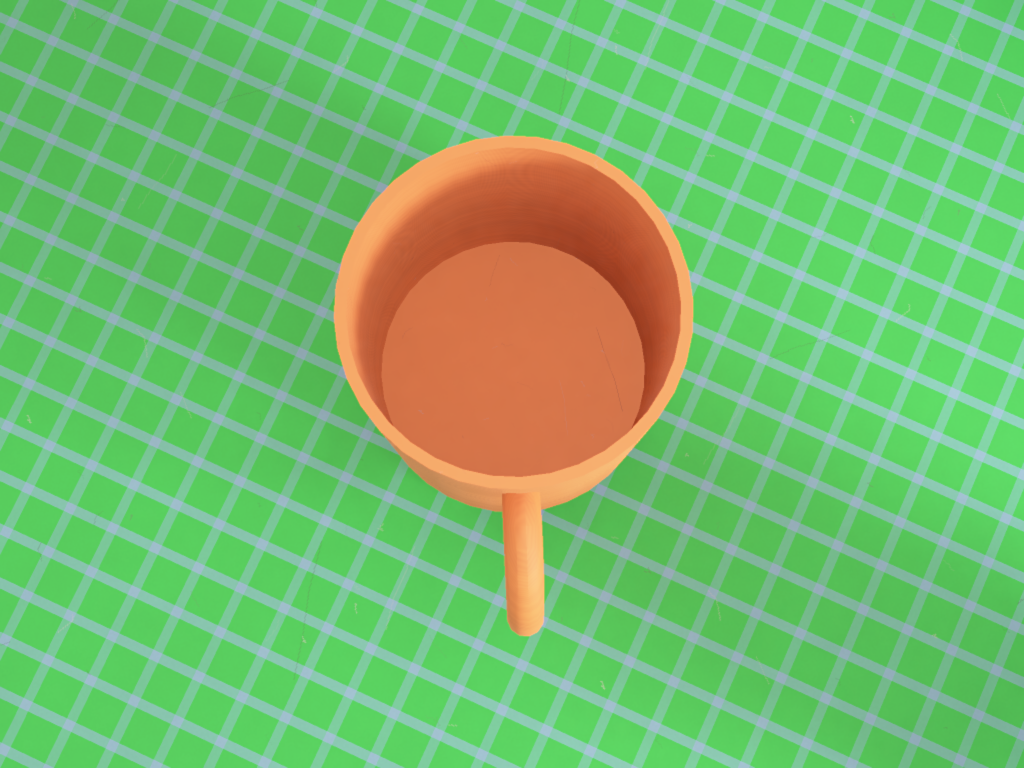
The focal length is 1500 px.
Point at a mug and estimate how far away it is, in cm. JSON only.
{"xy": [514, 330], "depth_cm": 47.4}
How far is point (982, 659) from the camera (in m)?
0.464
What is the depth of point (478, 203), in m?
0.426
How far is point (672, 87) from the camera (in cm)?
49.0
